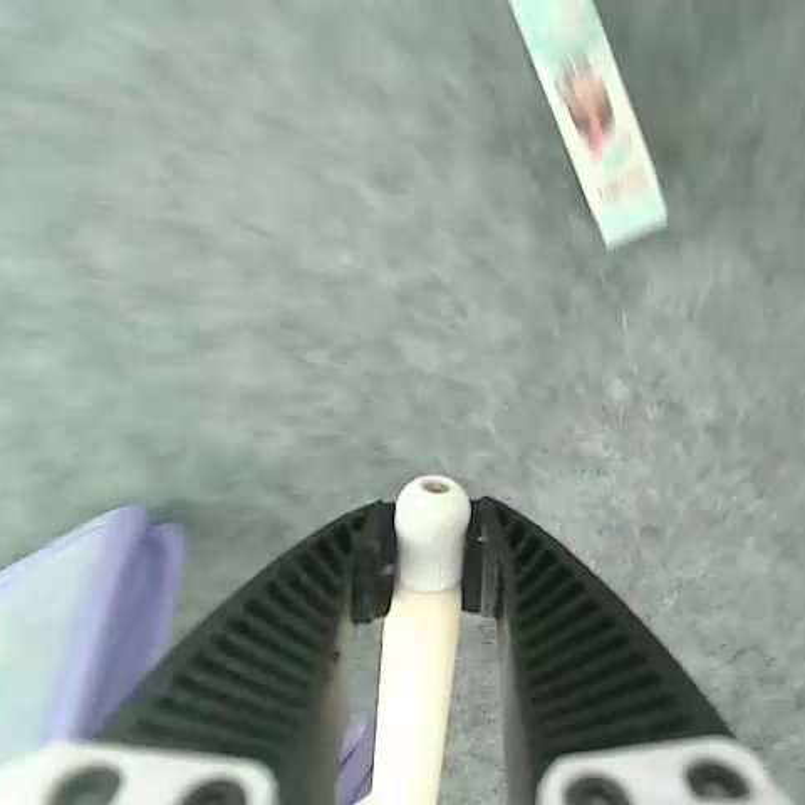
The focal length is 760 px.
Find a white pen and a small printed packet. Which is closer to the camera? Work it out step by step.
White pen: at (413, 671), depth: about 13.4 cm
Small printed packet: at (589, 109), depth: about 18.7 cm
Compare the depths: 13.4 < 18.7
Answer: white pen
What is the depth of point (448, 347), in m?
0.217
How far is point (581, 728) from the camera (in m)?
0.084
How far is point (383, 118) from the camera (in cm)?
20.2
